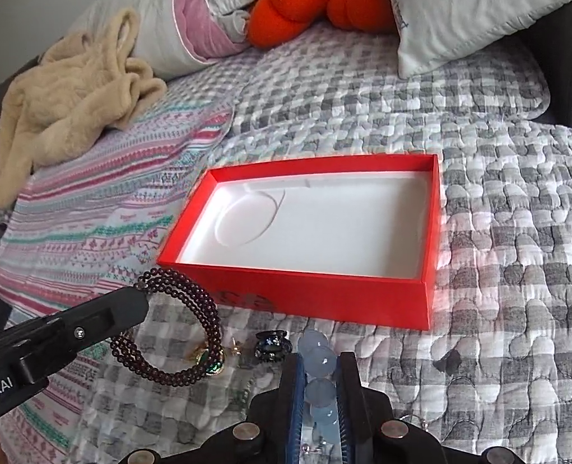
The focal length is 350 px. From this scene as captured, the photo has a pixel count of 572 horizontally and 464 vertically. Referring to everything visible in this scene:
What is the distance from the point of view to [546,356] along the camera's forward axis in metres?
0.14

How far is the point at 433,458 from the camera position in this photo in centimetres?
5.7

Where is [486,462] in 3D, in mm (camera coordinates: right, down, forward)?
(43, 50, 53)

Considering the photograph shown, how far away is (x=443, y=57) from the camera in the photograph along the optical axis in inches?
14.08

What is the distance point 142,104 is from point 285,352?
2.625ft

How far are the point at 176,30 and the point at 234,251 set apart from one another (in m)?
0.75

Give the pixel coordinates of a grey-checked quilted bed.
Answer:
[556,346]

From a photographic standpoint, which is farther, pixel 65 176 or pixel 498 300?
pixel 65 176

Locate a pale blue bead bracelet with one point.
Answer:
(318, 385)

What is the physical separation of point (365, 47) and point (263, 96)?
0.634 ft

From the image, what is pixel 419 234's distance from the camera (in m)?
0.18

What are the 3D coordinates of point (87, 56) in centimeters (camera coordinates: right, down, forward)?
(-63.3, -56.8, 85.1)

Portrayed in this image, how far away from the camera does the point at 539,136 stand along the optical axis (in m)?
0.24

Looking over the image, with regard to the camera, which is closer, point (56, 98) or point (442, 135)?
point (442, 135)

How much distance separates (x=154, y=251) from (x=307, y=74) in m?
0.35

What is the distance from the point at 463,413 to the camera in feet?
0.48

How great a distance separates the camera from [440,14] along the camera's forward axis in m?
0.31

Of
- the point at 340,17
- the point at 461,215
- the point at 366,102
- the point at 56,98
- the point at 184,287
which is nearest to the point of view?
the point at 184,287

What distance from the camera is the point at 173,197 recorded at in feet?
1.53
